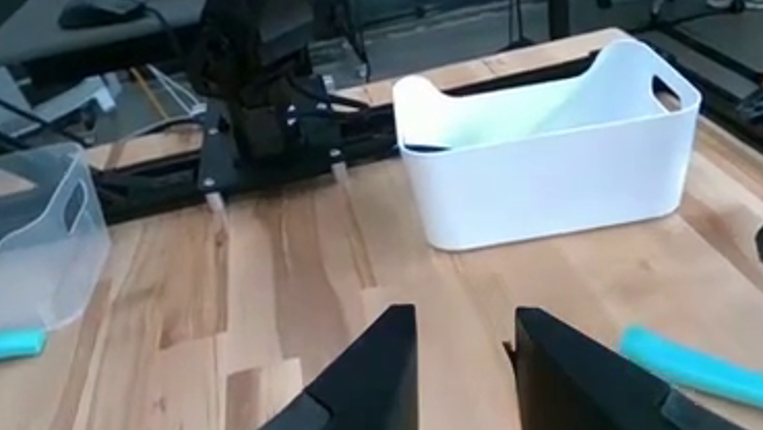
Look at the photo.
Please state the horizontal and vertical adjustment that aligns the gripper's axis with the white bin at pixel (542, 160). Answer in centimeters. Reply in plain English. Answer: The in-plane displacement from the gripper axis to the white bin at pixel (542, 160) amounts to 7.2 centimeters to the right and 6.1 centimeters down.
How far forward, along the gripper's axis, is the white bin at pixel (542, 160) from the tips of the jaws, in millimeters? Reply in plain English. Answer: Moving straight along its axis, the tool tip reaches the level of the white bin at pixel (542, 160) after 310 millimeters.
